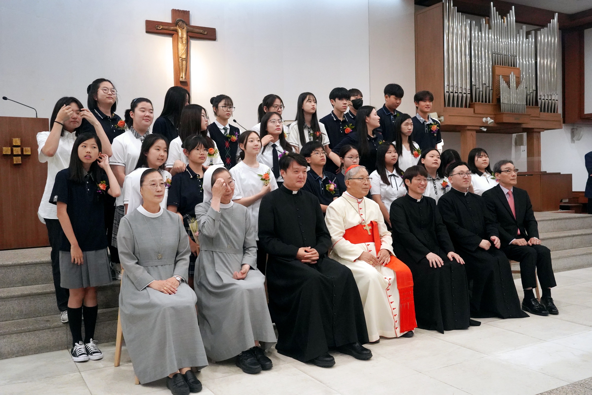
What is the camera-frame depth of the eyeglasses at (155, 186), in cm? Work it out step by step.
Opposite edges: (147, 185), (165, 183)
Physical size across the view: about 11.6 cm
Apparent size = sqrt((165 - 147)^2 + (185 - 183)^2) = 18 px
Focal length: about 560 px
Distance = focal length * physical size / apparent size = 560 * 11.6 / 18 = 360.9 cm
